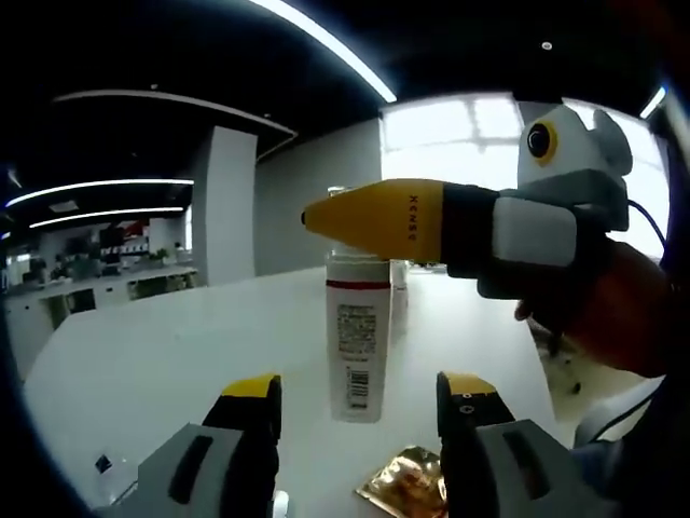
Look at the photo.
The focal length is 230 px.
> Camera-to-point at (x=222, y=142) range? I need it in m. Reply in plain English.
I'd estimate 2.20 meters.
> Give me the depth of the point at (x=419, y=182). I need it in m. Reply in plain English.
It's roughly 0.06 meters from the lens.
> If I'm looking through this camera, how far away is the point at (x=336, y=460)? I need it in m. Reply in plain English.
It's about 0.13 meters away.
